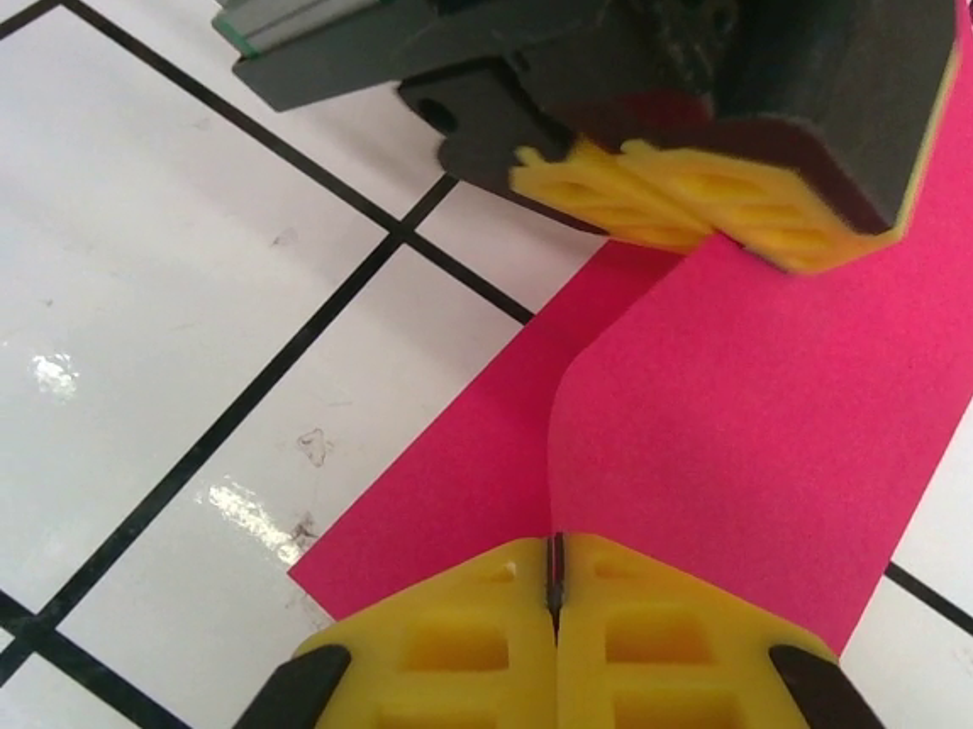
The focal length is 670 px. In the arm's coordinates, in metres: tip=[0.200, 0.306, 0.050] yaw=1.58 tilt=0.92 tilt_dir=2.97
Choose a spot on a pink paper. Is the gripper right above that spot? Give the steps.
Pink paper: at (465, 492)
Where the gripper would land: (506, 595)
Error right in the picture ≈ -0.010 m
Error up in the picture ≈ 0.020 m
Picture right, in the arm's axes = (cos(yaw), sin(yaw)) = (cos(1.58), sin(1.58)) = (-0.009, 1.000)
Picture up, in the arm's axes = (-sin(yaw), cos(yaw)) = (-1.000, -0.009)
Move = error right × picture right + error up × picture up = -0.010 × (-0.009, 1.000) + 0.020 × (-1.000, -0.009) = (-0.020, -0.010) m
Goal = tip + move = (0.200, 0.306) + (-0.020, -0.010) = (0.180, 0.296) m
Length of the move = √((-0.020)² + (-0.010)²) = 0.022 m
Lined up (within 0.02 m)? 0.022 ≥ 0.02, so no
